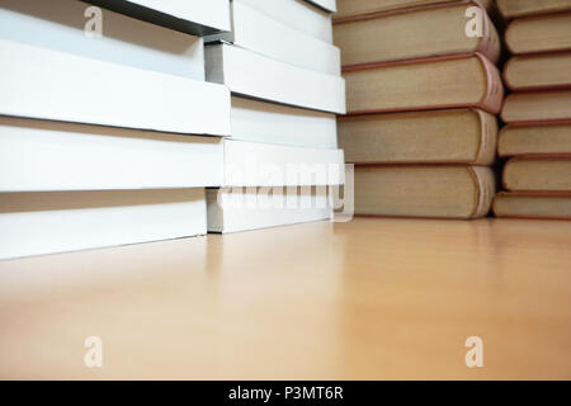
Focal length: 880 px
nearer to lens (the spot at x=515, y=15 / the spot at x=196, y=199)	the spot at x=196, y=199
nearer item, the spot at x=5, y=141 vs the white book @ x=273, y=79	the spot at x=5, y=141
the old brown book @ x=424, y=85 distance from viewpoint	82.2 cm
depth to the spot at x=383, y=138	85.0 cm
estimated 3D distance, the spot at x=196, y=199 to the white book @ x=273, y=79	12.8 cm
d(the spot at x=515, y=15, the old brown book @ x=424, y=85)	11.5 cm
